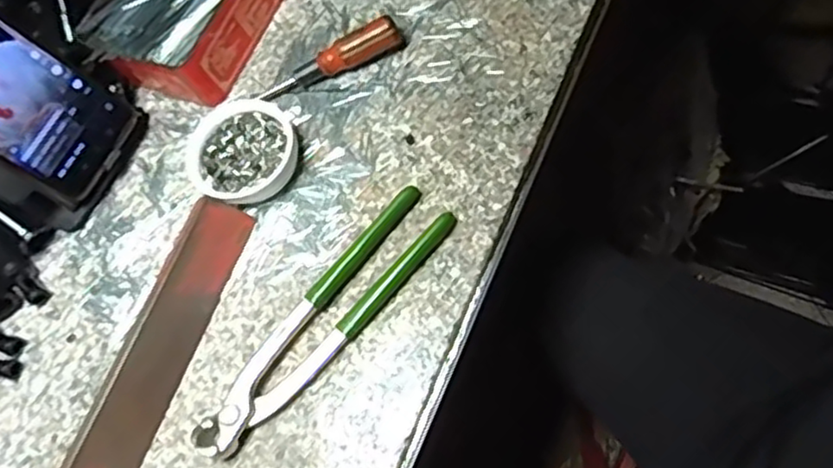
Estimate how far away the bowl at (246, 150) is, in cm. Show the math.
Edge pixels: (184, 155), (298, 155)
Real size across the view ~ 7.8 cm
Size in the image = 298 - 184 = 114 px
Focal length ~ 680 px
Depth = focal length * real size / size in the image = 680 * 7.8 / 114 = 46.5 cm
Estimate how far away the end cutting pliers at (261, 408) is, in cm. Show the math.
Edge pixels: (448, 211), (218, 460)
Real size across the view ~ 21.0 cm
Size in the image = sqrt((448 - 218)**2 + (460 - 211)**2) = 339 px
Depth = focal length * real size / size in the image = 680 * 21.0 / 339 = 42.1 cm
